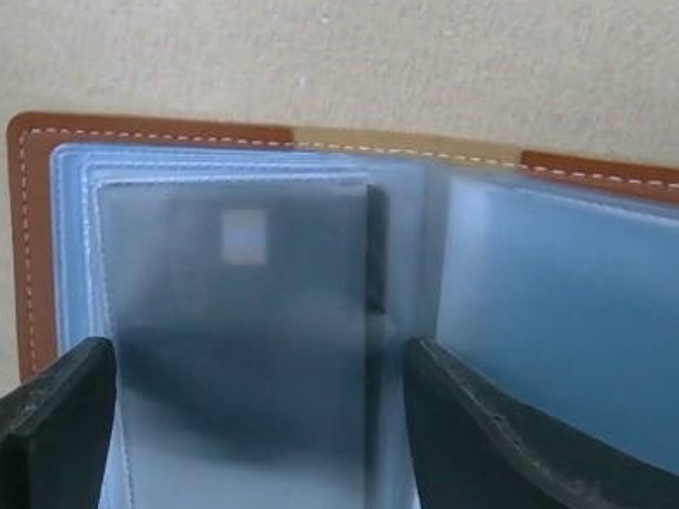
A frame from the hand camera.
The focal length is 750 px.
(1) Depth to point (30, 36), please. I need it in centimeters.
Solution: The estimated depth of point (30, 36) from the camera is 14.6 centimeters.
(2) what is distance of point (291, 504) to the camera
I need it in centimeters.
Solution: Point (291, 504) is at a depth of 15.8 centimeters.
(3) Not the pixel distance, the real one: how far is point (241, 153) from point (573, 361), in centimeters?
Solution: Measured point to point, point (241, 153) and point (573, 361) are 7.4 centimeters apart.
